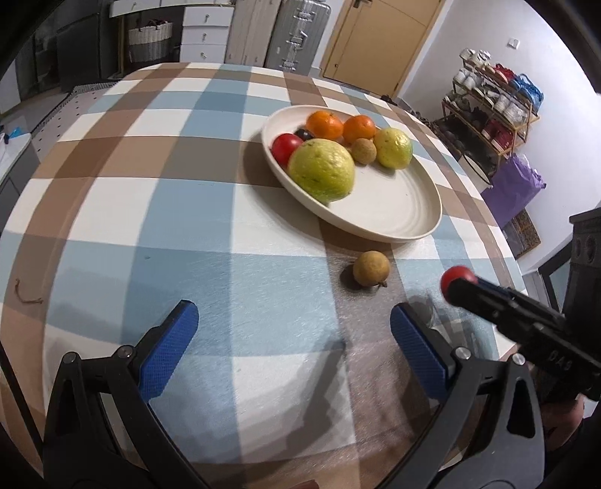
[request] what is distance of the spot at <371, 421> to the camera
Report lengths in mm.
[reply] 101 mm
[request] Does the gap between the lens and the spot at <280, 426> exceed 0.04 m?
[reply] yes
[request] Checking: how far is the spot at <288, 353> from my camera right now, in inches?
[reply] 4.6 in
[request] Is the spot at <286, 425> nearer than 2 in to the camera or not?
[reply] no
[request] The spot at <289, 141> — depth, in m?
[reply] 0.179 m
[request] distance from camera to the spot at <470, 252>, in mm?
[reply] 226 mm
